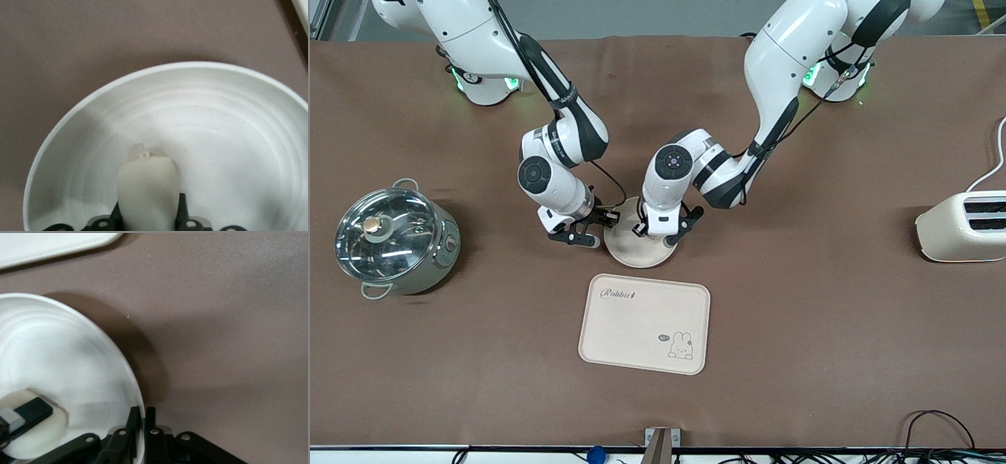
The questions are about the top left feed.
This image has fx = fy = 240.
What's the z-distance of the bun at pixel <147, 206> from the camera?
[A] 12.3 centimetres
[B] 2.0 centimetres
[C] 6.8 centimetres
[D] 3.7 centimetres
A

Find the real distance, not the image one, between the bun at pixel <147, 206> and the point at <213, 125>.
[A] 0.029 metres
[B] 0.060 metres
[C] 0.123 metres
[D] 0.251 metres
B

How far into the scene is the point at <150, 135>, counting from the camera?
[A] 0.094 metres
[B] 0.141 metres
B

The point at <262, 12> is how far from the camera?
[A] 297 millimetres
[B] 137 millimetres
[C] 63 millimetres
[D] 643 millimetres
B

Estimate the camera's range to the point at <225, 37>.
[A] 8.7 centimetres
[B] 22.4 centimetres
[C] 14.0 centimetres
C

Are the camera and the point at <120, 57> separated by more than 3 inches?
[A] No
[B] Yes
B

